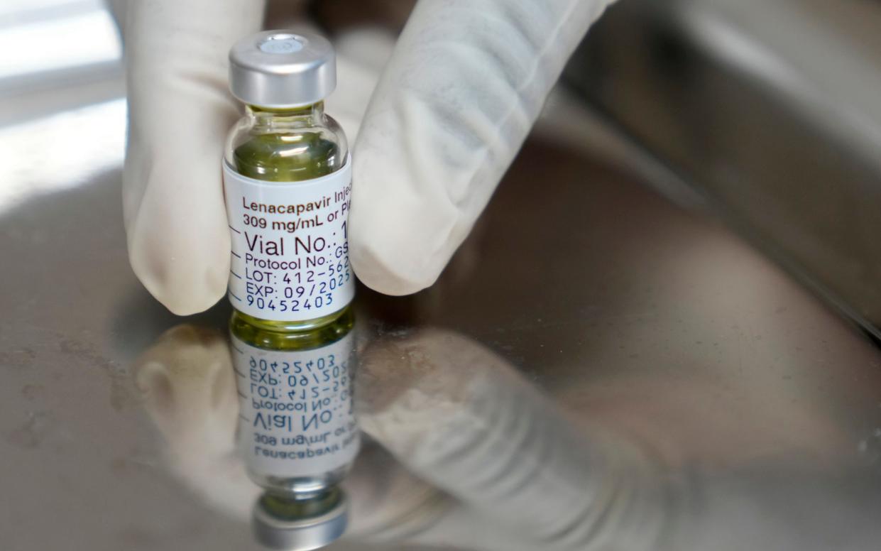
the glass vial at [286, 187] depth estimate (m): 0.205
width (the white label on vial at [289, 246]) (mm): 17
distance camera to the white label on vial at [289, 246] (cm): 20.8
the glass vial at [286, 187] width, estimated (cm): 1.6
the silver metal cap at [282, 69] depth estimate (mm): 199
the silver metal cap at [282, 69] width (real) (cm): 1.3
